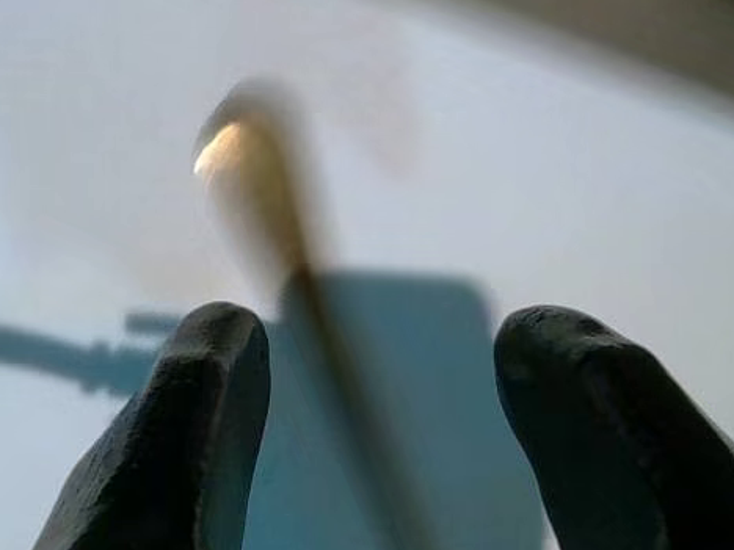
Which of the point at (512, 292) and the point at (225, 154) is the camera farther from?
point at (512, 292)
Tell me how far into the scene the point at (623, 425) sits, measured from the camera. (Unit: cm) Just the number.
7.0
whether the spoon at (270, 202) is farther from the viewer than the point at (50, 364)
Yes.
Guess how far the point at (118, 500) is from the lens. (Unit: cm) Just the number.
6.0
For this image, determine the depth of the point at (298, 256). (Unit: cm) Just the number.
12.4
The point at (370, 455) closer than 5.7 cm to the lens?
No.
